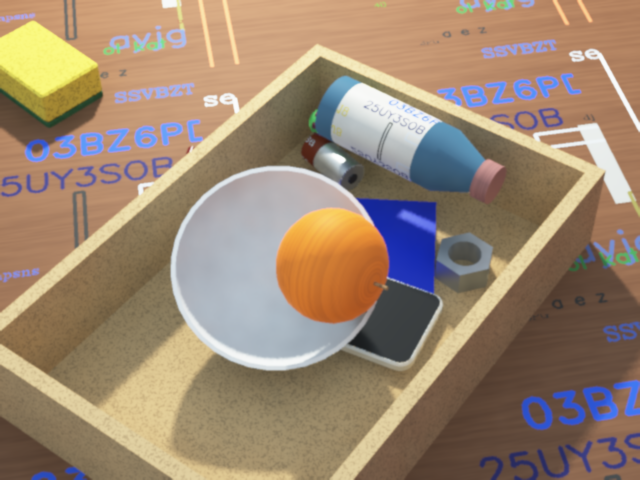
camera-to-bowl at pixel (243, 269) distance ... 33.7 inches
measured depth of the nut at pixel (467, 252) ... 35.3 inches
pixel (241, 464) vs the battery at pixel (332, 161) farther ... the battery at pixel (332, 161)
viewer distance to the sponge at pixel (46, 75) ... 39.8 inches
